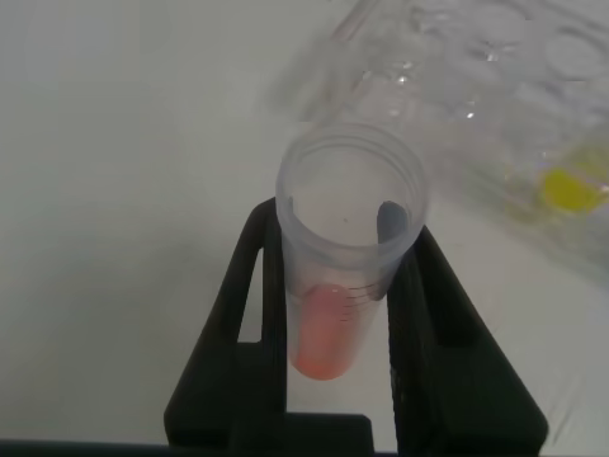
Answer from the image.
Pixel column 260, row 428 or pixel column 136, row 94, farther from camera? Looks like pixel column 136, row 94.
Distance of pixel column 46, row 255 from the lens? I'd estimate 24.6 centimetres.
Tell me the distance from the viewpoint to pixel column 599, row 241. Somewhere near 23.1 centimetres.
